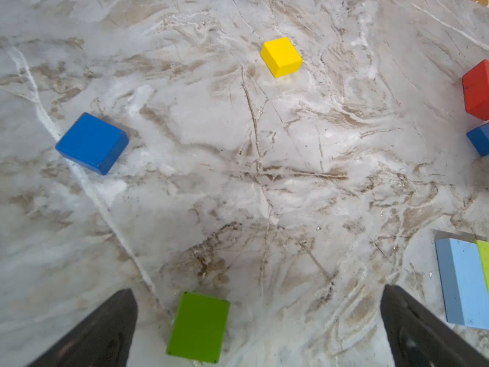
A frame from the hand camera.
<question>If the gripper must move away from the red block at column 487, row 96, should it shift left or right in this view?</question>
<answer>left</answer>
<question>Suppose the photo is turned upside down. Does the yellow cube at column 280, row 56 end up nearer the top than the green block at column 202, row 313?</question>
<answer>no</answer>
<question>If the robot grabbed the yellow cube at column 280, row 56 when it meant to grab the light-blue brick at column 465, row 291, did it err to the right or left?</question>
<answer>left</answer>
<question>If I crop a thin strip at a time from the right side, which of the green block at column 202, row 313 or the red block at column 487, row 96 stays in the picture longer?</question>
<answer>the green block</answer>
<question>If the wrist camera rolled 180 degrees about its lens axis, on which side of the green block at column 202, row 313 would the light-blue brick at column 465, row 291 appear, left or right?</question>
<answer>left</answer>
